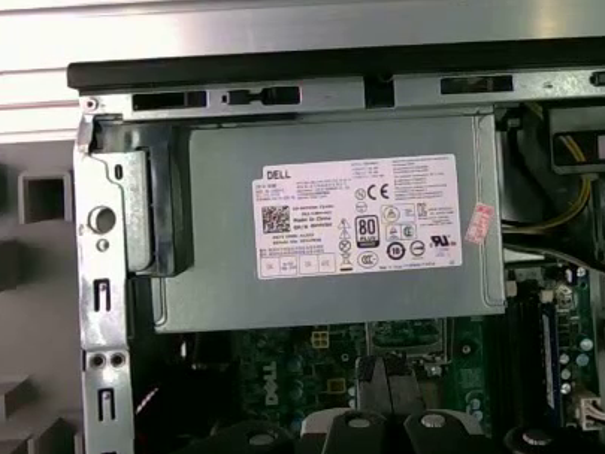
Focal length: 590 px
In the camera image, which one lacks the other on its left side: the white rectangular label at (386,214) or the small pink sticker at (481,215)?
Answer: the white rectangular label
With the camera looking straight north, which compass direction, east or west, leads from the white rectangular label at (386,214) toward the small pink sticker at (481,215)?
Answer: east
